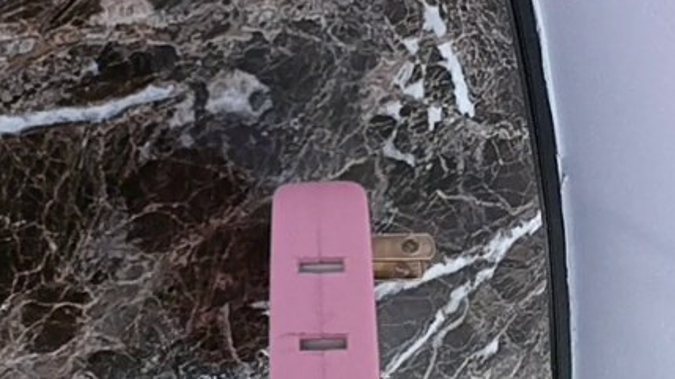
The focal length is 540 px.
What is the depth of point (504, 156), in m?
0.182
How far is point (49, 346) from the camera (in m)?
0.111
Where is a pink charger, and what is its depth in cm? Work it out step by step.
Pixel: (324, 326)
Edge pixels: (269, 335), (376, 335)
Size in pixels = 376 - 269 = 107 px
Actual size ~ 1.7 cm
Depth = focal length * actual size / size in pixels = 540 * 1.7 / 107 = 8.6 cm
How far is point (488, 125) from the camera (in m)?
0.177
